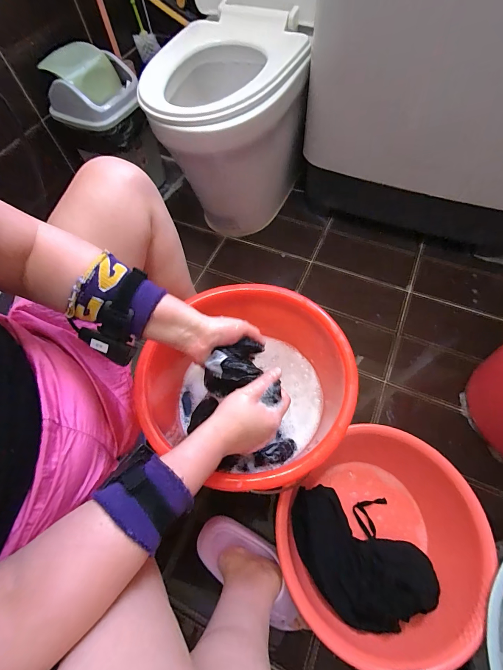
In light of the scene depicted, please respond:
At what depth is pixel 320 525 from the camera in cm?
58.0

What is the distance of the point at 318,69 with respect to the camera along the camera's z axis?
0.763 metres

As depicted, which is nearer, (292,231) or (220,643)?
(220,643)

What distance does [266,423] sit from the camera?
1.281ft

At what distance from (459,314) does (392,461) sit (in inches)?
19.49

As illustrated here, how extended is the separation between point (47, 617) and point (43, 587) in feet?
0.069

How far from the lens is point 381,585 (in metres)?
0.538

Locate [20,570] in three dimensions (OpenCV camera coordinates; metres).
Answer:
(-0.194, 0.198, 0.256)

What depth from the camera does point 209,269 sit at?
97.9 centimetres

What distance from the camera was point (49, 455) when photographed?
13.00 inches

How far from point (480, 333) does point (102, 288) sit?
3.092ft

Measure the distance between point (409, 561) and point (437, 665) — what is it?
5.10 inches

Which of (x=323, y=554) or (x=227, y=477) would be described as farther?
(x=323, y=554)

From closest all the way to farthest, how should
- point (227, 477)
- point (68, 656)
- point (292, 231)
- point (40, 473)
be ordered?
1. point (68, 656)
2. point (40, 473)
3. point (227, 477)
4. point (292, 231)

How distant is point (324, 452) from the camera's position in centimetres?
43.2

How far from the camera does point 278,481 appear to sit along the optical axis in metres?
0.423

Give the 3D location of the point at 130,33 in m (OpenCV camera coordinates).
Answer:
(-0.443, -1.111, 1.121)

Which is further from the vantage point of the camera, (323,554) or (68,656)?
(323,554)

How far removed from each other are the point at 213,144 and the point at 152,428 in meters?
0.590

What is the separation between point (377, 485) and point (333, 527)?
153mm

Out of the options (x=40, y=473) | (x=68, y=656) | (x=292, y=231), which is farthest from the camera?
(x=292, y=231)

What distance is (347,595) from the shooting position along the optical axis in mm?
543

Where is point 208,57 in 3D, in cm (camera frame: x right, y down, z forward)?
(-11.8, -76.9, 84.4)
